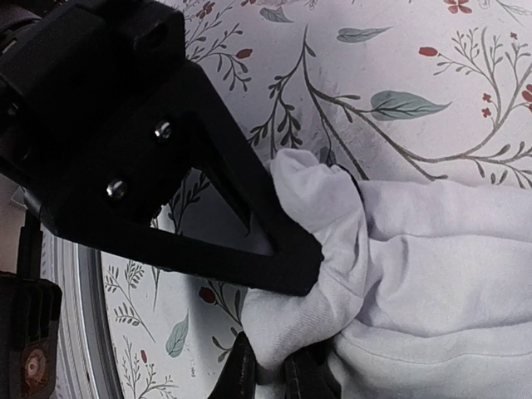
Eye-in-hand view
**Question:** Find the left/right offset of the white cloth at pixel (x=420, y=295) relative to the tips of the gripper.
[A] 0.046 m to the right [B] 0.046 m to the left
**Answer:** [A]

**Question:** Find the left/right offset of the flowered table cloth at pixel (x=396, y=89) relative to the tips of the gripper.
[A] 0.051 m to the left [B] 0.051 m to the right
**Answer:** [B]

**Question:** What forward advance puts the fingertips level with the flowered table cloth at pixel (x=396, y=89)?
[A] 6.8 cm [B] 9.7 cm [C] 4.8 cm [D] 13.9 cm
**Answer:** [C]

